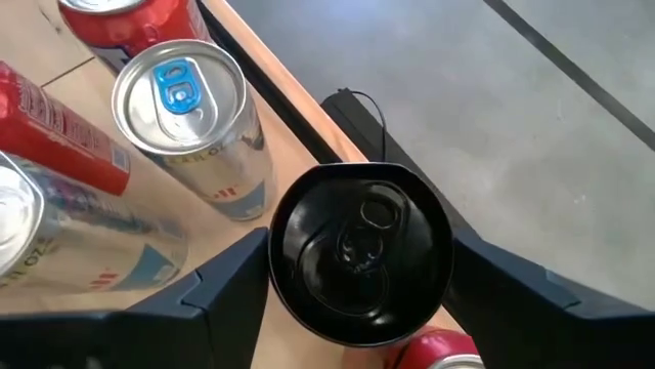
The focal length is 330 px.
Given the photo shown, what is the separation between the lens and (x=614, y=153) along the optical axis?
127.9 cm

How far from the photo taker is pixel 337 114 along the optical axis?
2.340 feet

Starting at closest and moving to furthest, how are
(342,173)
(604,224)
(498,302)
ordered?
(498,302), (342,173), (604,224)

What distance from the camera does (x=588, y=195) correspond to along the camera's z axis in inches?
48.10

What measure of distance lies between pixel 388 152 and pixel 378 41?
845 mm

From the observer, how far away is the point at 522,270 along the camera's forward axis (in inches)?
2.94

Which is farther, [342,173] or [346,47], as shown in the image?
[346,47]

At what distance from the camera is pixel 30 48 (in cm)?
33.3

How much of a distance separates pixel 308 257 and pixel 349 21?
148.2 centimetres

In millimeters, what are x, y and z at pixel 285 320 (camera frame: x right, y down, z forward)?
(-35, 94, 235)

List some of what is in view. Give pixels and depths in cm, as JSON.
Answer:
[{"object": "black-topped can", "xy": [360, 252], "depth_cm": 9.5}]

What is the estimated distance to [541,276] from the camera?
0.072 meters

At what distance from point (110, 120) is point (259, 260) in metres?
0.253

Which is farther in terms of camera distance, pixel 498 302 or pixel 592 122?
pixel 592 122

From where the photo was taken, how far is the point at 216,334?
0.063 metres

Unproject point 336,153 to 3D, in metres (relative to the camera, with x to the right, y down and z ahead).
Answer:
(0.001, -0.030, 0.293)

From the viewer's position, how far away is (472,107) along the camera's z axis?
129.5cm

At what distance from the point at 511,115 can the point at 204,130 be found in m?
1.407
